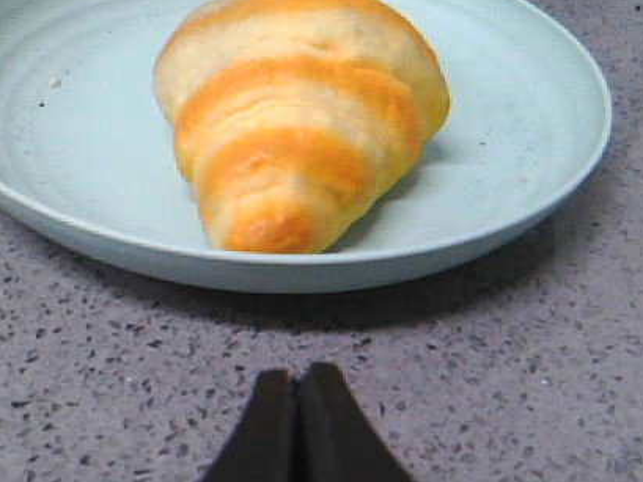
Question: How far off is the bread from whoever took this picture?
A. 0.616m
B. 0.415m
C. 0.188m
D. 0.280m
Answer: C

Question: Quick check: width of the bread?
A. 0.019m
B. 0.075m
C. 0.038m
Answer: B

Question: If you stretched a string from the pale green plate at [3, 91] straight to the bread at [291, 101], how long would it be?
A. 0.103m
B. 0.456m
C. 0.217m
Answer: A

